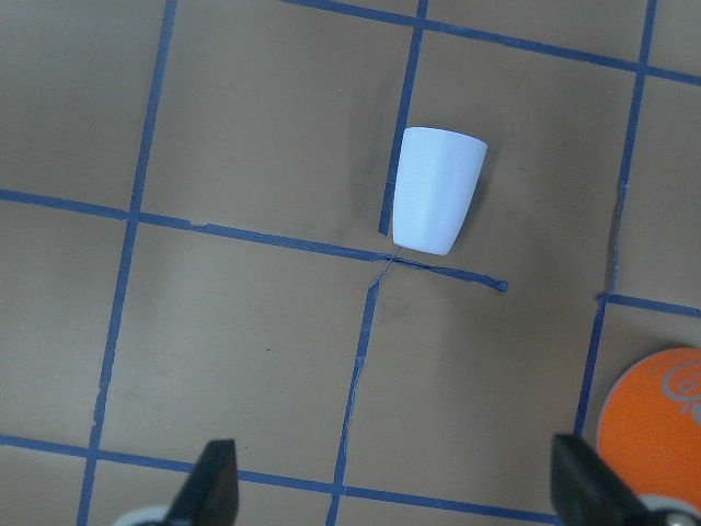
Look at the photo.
Prompt: I want to know how far the spot at pixel (50, 238) is from the camera. Give it in cm.
Response: 49.2 cm

Prompt: Looking at this photo, what's the depth of the spot at pixel (279, 496) (cm)?
Response: 51.1 cm

Prompt: How much distance separates the camera from the spot at pixel (297, 457) (cm)?
Response: 51.1 cm

Prompt: I'd like the distance from the camera to the spot at pixel (368, 339). Give it in cm.
Response: 51.2 cm

Prompt: How far from the camera would you say the spot at pixel (286, 98) is (cm)?
Response: 50.1 cm

Prompt: Estimate the distance from the camera to the spot at pixel (561, 475). Give it in cm.
Response: 13.8 cm

